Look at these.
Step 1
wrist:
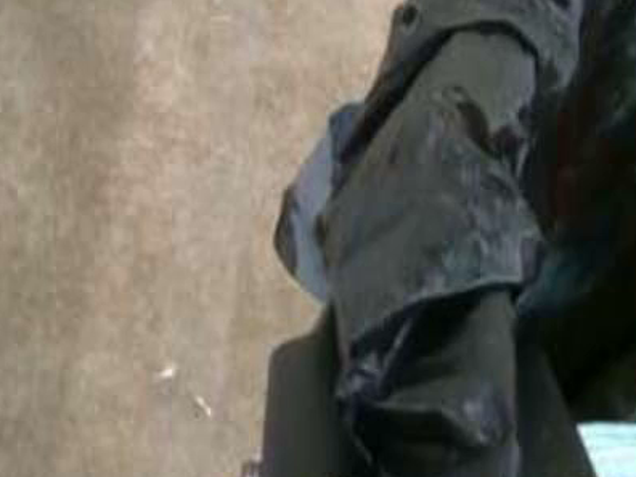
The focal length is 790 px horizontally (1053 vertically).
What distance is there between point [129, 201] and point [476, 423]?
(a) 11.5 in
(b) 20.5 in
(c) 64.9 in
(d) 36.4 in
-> b
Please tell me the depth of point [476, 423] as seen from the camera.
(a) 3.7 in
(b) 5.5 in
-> a
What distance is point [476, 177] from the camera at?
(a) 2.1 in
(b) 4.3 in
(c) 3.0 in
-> b
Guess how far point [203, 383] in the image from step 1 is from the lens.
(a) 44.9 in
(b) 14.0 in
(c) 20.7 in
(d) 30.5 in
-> c
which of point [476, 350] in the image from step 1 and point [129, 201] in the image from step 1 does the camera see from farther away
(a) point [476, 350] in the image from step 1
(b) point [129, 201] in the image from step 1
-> b
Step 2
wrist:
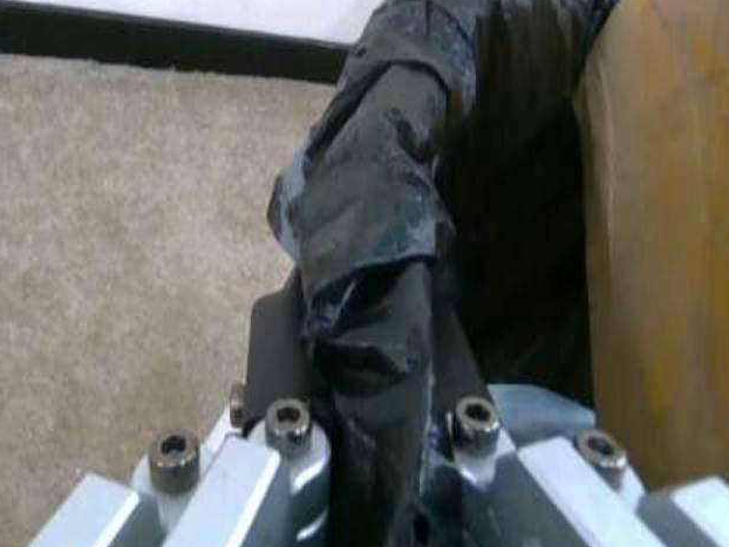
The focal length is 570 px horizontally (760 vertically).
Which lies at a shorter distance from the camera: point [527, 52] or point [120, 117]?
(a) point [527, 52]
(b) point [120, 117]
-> a
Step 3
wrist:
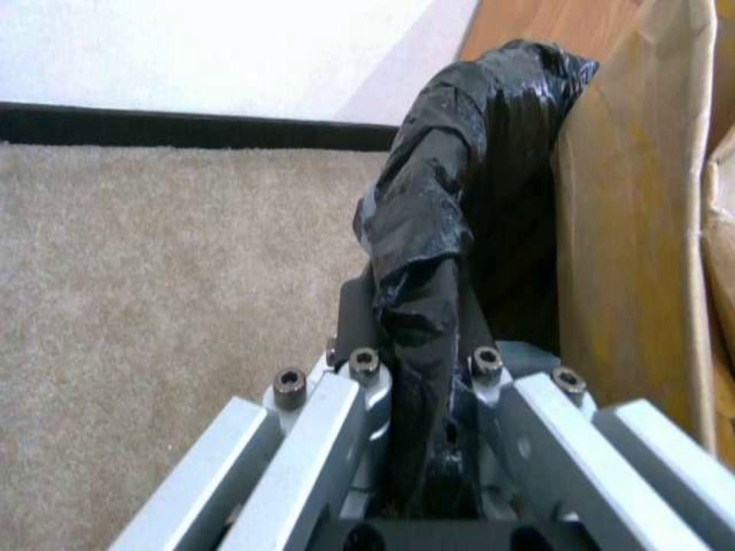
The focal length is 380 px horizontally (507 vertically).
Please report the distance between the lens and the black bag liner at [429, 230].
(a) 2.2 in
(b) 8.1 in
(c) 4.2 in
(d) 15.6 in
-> c
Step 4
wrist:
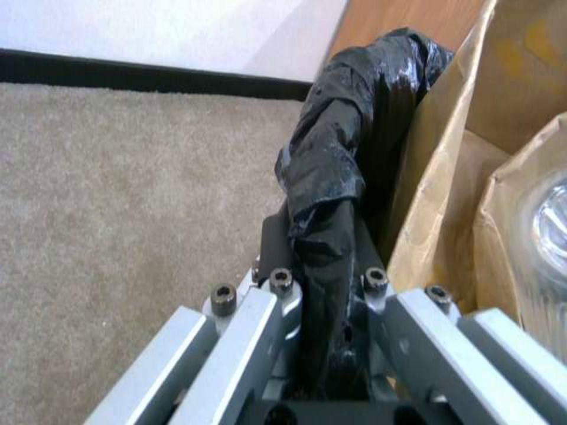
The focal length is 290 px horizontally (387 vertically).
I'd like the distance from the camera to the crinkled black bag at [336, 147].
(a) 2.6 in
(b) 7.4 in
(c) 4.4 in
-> c
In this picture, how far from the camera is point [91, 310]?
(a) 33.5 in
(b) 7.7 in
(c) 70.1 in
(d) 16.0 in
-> d
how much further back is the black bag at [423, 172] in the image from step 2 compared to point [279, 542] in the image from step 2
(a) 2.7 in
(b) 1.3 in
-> b
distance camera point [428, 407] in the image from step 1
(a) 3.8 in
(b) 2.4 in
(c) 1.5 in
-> a
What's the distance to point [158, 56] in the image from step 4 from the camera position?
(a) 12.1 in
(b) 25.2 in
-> b
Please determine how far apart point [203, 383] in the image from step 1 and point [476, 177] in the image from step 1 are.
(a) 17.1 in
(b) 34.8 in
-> a
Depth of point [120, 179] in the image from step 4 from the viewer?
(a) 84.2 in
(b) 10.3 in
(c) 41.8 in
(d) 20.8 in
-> d
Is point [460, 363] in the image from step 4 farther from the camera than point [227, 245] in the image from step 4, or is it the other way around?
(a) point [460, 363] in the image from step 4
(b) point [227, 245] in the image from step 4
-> b
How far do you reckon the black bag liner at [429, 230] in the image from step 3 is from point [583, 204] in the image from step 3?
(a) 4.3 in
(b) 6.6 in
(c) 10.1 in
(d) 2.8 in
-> d
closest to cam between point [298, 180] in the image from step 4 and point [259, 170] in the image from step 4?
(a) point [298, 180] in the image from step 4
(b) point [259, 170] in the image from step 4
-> a
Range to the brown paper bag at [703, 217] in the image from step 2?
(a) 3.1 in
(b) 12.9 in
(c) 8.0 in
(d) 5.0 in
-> d
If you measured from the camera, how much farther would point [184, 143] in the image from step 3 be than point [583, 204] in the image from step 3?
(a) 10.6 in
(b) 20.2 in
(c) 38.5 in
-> b
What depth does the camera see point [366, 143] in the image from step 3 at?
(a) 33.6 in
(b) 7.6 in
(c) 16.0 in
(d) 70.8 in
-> a
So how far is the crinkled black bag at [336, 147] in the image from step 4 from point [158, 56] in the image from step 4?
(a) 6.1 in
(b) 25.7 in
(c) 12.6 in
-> b
